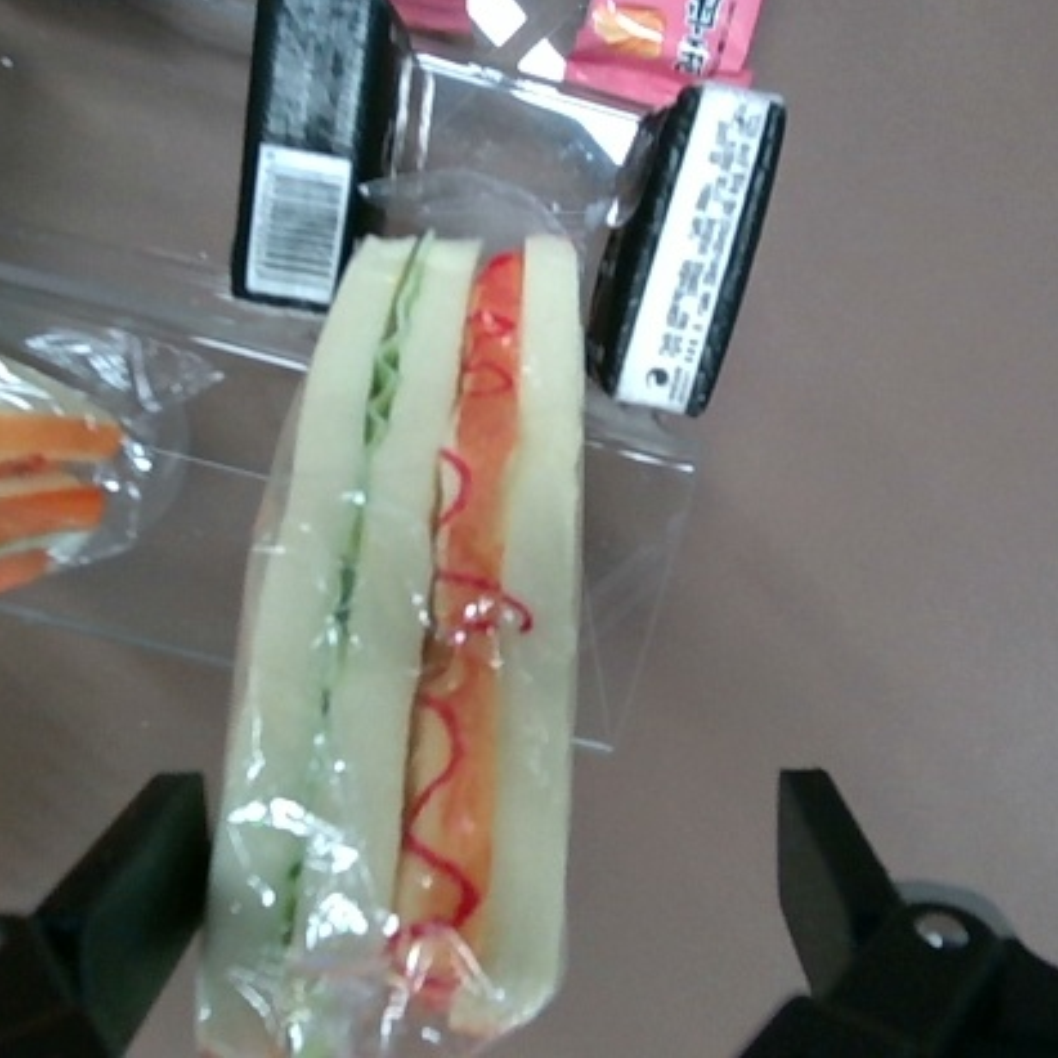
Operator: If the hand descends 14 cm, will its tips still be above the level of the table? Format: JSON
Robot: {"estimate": true}
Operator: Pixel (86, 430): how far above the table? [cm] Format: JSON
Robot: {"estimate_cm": 15.8}
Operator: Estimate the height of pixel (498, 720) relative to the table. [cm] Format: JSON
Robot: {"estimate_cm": 22.2}
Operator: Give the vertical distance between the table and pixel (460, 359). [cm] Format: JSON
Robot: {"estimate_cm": 17.7}
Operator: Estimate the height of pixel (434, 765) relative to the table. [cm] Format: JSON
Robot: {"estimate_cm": 22.7}
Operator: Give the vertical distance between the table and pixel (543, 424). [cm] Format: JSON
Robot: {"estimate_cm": 19.0}
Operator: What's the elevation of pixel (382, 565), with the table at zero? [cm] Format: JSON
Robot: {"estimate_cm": 21.0}
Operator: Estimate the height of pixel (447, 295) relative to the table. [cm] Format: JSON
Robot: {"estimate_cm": 16.6}
